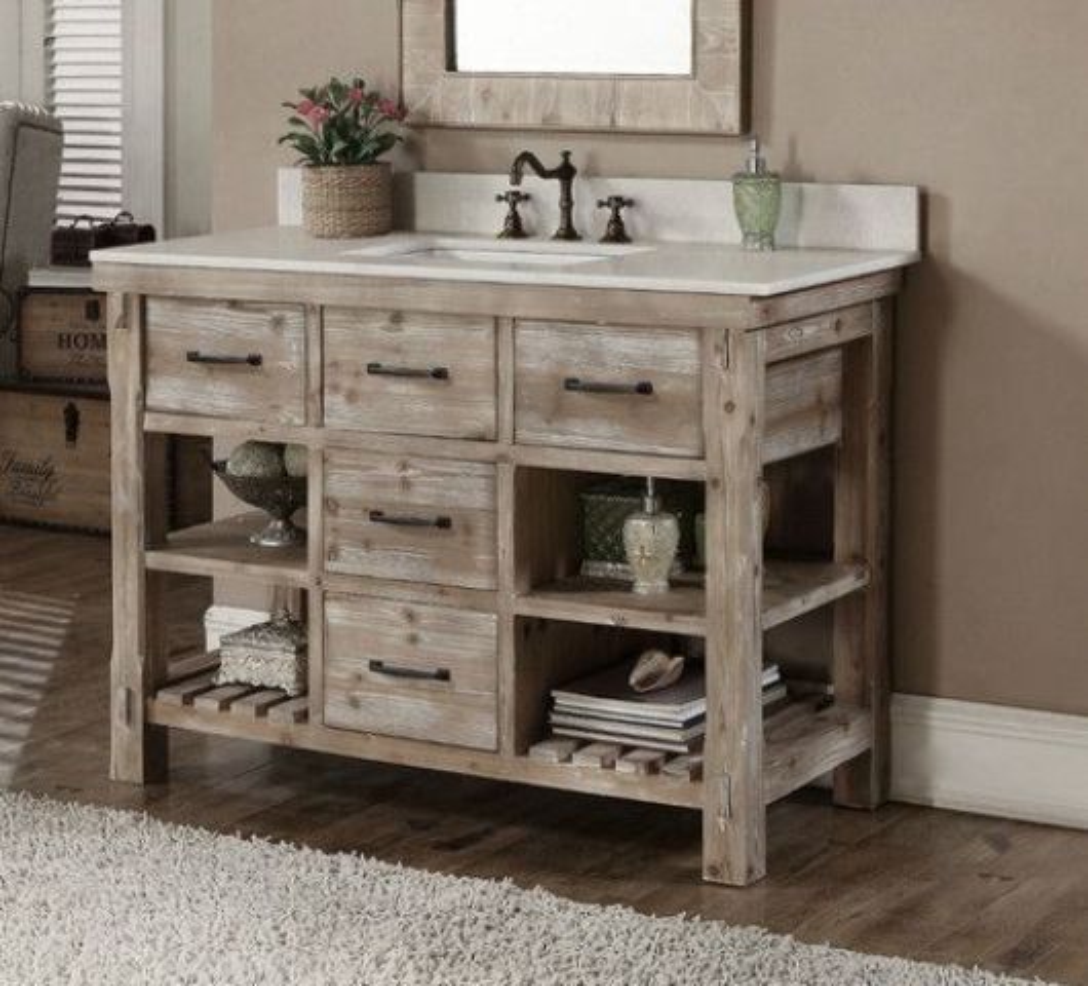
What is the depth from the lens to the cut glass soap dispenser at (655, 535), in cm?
463.1
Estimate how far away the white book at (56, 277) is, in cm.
802.4
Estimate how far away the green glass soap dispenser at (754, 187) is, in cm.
488.3
